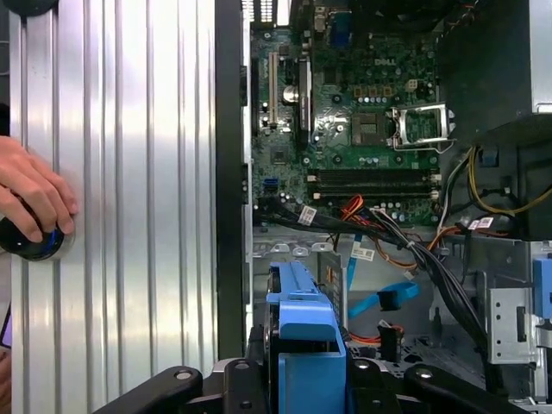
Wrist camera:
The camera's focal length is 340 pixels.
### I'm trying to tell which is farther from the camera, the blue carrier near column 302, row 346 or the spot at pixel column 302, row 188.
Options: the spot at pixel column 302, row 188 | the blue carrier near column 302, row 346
the spot at pixel column 302, row 188

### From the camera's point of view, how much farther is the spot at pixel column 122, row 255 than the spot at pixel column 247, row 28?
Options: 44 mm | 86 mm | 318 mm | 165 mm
165 mm

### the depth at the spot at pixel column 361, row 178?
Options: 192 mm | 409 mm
409 mm

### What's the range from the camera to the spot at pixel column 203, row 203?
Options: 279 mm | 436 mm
436 mm

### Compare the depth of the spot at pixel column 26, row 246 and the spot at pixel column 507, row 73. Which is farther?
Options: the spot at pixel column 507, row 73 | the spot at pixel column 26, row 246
the spot at pixel column 26, row 246

